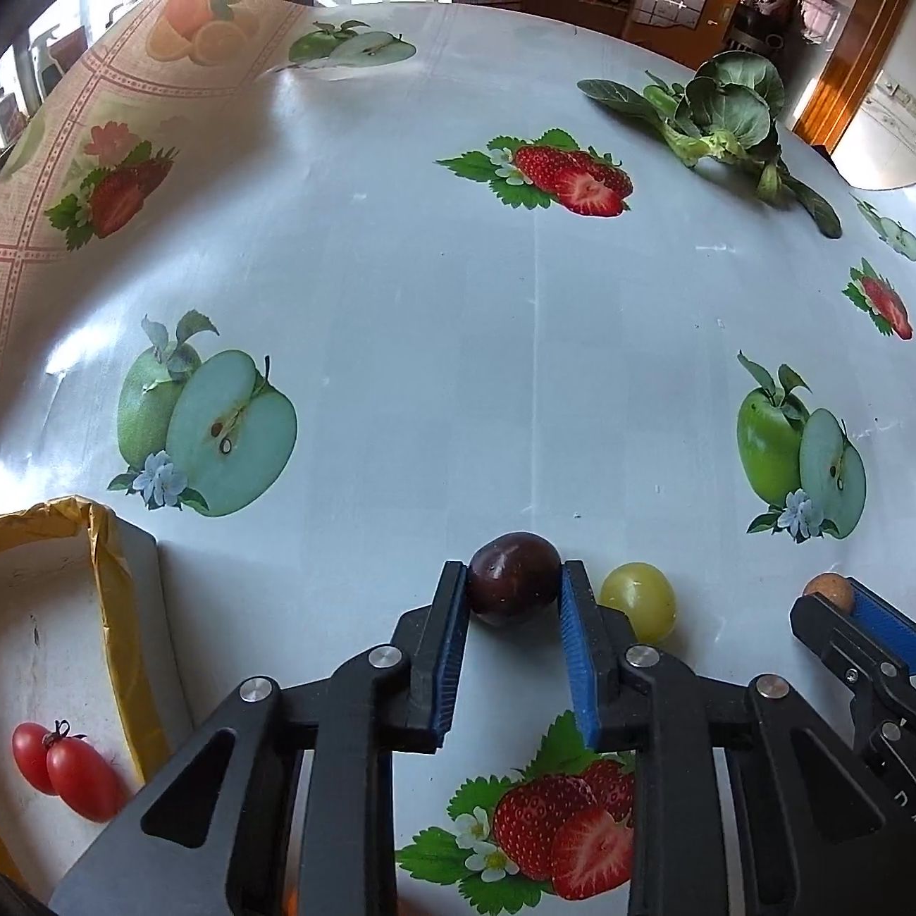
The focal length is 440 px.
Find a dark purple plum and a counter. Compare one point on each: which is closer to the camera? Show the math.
Dark purple plum: at (514, 586), depth ~ 11.0 cm
Counter: at (421, 339), depth ~ 14.5 cm
Compare the depths: 11.0 < 14.5
Closer: dark purple plum
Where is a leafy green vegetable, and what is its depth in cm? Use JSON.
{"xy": [727, 119], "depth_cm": 20.1}
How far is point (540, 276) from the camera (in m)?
0.156
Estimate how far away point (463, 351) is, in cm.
14.6
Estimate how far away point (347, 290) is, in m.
0.145
